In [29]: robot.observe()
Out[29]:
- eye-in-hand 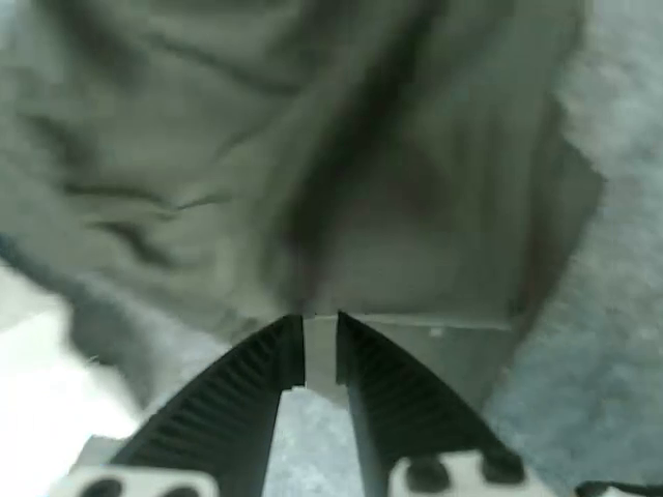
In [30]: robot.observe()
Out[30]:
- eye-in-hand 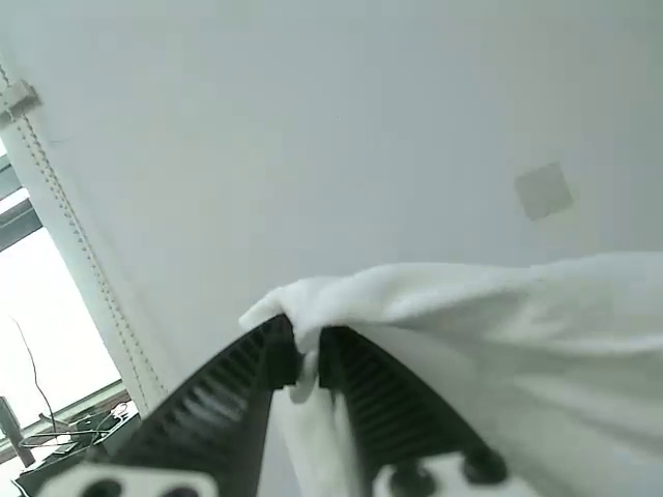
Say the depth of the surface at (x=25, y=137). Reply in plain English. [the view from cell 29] From where the picture was taken, the surface at (x=25, y=137) is about 0.19 m away.
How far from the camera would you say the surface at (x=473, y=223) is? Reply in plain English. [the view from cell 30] The surface at (x=473, y=223) has a depth from the camera of 0.58 m.
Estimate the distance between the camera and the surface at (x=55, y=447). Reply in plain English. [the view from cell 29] The surface at (x=55, y=447) lies at roughly 0.18 m from the camera.
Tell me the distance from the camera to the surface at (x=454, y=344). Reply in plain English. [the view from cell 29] Relative to the camera, the surface at (x=454, y=344) sits at a depth of 0.17 m.
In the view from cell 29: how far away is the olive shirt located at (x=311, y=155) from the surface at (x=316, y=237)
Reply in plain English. A straight line from the surface at (x=316, y=237) to the olive shirt located at (x=311, y=155) would be 0.03 m long.
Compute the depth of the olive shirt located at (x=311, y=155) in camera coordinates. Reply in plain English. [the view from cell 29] The distance from the camera to the olive shirt located at (x=311, y=155) is 0.17 m.
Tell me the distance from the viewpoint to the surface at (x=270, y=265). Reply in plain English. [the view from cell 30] Measured from the camera, the surface at (x=270, y=265) is 0.57 m away.
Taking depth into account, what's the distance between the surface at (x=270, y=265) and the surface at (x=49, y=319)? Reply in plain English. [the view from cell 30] Going straight from the surface at (x=270, y=265) to the surface at (x=49, y=319) covers 1.03 m.
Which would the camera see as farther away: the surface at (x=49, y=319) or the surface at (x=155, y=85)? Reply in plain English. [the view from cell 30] Of the surface at (x=49, y=319) and the surface at (x=155, y=85), the one sitting further away is the surface at (x=49, y=319).
